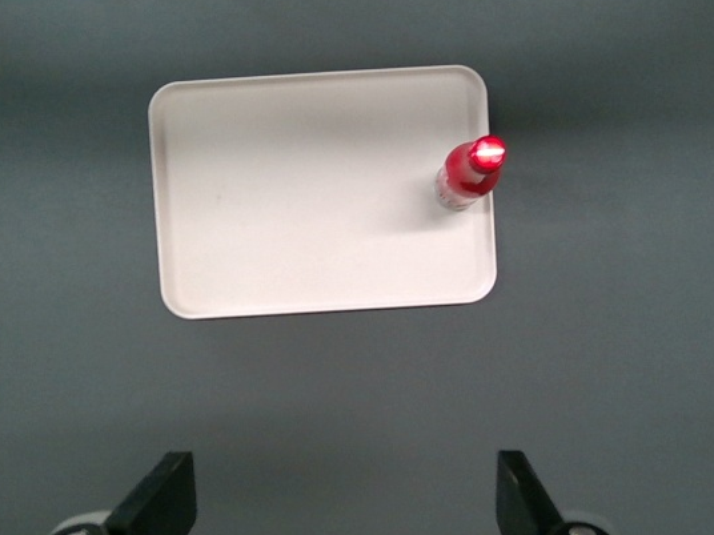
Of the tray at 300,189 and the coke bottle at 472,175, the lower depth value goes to the coke bottle.
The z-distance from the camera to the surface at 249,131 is 59 cm.
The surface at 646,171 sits 58 cm from the camera.
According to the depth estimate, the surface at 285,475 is 58 cm from the camera.
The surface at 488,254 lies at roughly 58 cm from the camera.
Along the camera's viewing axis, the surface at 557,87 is 58 cm out.
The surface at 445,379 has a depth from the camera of 58 cm.
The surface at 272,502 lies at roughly 58 cm from the camera.
